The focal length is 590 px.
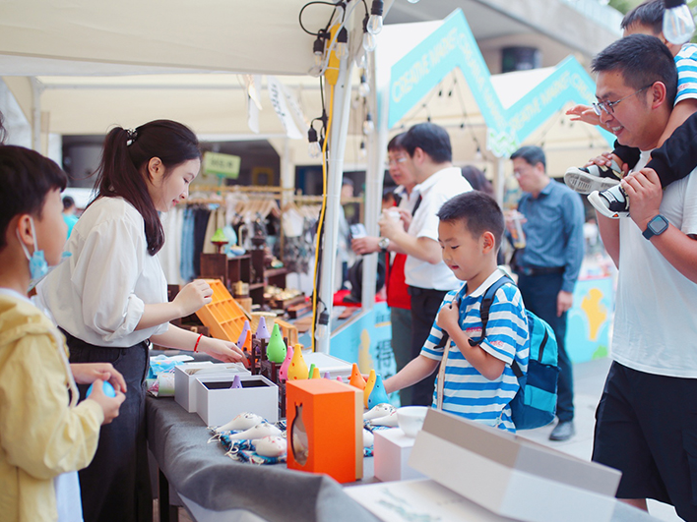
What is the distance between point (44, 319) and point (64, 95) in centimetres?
530

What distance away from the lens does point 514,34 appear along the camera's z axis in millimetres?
15992

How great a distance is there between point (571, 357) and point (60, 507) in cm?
549

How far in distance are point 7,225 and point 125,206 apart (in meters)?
0.59

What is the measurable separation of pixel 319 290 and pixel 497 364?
57.3 inches

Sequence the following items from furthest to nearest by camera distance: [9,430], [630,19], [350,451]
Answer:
1. [630,19]
2. [350,451]
3. [9,430]

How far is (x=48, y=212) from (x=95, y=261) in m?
0.49

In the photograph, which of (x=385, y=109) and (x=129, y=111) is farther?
(x=129, y=111)

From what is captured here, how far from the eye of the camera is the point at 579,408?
4.59 metres

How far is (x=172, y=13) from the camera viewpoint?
8.90 ft

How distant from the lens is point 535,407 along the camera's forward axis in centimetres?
185

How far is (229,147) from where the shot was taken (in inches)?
672

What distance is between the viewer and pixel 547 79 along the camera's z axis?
634cm

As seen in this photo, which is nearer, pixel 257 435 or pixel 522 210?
pixel 257 435

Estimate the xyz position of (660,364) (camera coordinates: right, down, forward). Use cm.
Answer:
(80, 26, 147)

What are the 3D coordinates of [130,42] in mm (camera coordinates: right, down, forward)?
(-975, -981, 2725)

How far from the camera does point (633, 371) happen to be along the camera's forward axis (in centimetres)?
157

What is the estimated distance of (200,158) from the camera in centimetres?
205

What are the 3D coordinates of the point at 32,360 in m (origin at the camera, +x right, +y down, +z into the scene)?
(-0.57, 0.18, 1.11)

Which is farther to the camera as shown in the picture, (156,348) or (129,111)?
(129,111)

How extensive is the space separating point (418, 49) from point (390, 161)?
151 centimetres

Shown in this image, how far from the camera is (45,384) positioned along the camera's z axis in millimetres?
1112

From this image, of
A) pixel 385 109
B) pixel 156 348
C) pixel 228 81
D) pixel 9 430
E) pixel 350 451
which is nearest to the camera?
pixel 9 430
